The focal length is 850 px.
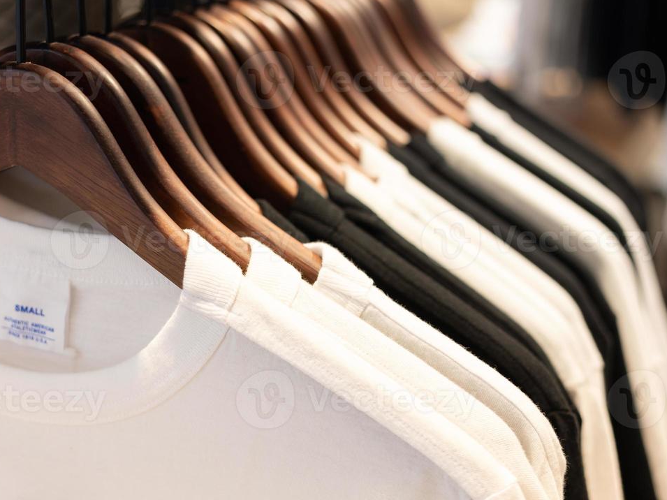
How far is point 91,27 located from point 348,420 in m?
0.92

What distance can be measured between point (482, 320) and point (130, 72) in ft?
1.04

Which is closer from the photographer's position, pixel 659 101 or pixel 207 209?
pixel 207 209

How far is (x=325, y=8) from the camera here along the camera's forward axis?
0.93 metres

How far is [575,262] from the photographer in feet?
2.74

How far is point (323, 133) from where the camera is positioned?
81 centimetres

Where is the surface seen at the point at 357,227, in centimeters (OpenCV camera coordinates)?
(2, -2, 68)

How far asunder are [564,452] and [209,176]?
1.07 ft

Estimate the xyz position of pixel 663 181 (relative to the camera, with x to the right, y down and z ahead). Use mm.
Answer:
(979, -204, 2554)

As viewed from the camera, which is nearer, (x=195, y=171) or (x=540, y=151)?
(x=195, y=171)

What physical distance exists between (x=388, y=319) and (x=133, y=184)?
0.19m

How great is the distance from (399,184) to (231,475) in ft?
1.05

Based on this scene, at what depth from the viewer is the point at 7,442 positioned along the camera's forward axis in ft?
2.03

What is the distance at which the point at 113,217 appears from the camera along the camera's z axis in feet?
1.81

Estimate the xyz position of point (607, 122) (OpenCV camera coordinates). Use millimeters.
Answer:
(990, -461, 3107)

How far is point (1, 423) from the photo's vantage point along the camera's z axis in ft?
2.00

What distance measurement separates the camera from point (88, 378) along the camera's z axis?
1.87 feet

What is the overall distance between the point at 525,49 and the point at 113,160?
6.47 feet

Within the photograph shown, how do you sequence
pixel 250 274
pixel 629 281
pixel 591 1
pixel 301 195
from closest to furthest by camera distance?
pixel 250 274
pixel 301 195
pixel 629 281
pixel 591 1

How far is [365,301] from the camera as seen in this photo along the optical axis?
56cm

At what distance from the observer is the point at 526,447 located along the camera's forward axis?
55 centimetres

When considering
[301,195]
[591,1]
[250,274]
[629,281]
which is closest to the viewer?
[250,274]

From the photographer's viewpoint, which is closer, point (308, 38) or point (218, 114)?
point (218, 114)
